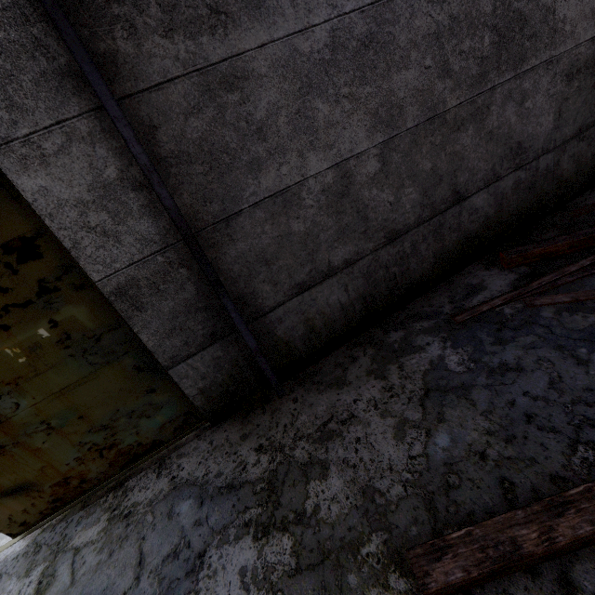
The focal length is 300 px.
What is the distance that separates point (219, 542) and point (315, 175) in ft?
13.5

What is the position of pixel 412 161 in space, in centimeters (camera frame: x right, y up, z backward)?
(157, 186, -407)

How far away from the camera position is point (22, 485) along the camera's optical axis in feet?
12.3

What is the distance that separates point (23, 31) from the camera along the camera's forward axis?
2.35 metres

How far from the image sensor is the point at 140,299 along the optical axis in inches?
132

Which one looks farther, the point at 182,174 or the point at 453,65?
the point at 453,65

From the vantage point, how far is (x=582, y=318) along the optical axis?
3523 millimetres

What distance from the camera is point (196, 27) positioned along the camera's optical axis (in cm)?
274

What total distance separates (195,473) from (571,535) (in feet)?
11.9

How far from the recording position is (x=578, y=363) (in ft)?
10.2

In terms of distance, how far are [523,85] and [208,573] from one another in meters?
7.21

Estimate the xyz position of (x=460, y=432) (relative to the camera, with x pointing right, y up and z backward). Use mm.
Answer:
(1630, -1352, -2973)

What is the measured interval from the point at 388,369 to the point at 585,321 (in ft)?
7.59

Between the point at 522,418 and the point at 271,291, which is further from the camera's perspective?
the point at 271,291

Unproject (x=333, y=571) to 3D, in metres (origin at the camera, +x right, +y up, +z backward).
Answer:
(0.29, -2.26, -2.45)

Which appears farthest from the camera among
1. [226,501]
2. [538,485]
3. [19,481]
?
[19,481]

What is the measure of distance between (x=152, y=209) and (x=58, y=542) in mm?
4223

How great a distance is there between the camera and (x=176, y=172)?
10.1 ft

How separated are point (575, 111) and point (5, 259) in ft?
27.0

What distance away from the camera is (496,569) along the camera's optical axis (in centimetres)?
199

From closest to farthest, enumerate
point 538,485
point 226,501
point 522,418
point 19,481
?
1. point 538,485
2. point 522,418
3. point 226,501
4. point 19,481

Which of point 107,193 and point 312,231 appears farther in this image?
point 312,231

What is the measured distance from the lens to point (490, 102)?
13.9ft
